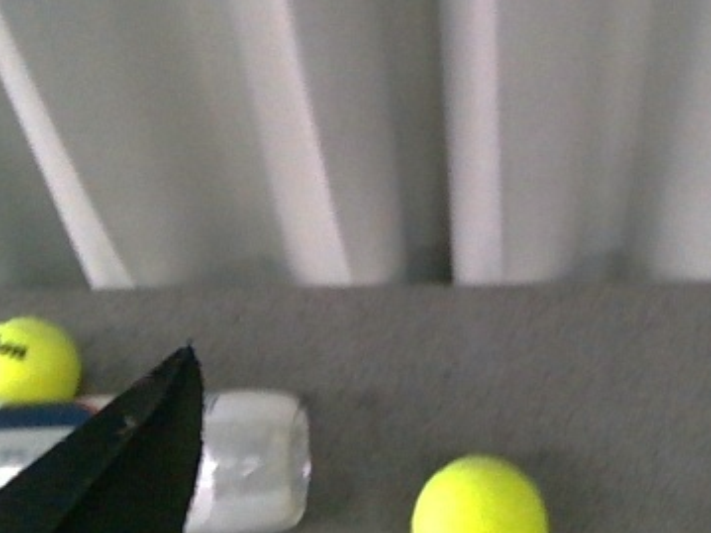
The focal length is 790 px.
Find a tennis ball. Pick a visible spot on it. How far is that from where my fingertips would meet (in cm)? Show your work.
Where the fingertips would meet: pixel (486, 375), depth ~ 10.0 cm
Tennis ball: pixel (478, 524), depth ~ 37.6 cm
Forward = object depth - fingertip depth = 37.6 - 10.0 = 27.6 cm
Right of the fingertips ~ 1.8 cm
Down from the fingertips ~ 13.3 cm
Distance = sqrt(forward**2 + right**2 + down**2) = sqrt(27.6**2 + 1.8**2 + 13.3**2) = 30.7 cm
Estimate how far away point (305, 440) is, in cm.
44.5
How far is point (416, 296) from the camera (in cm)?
59.6
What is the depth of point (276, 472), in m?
0.415
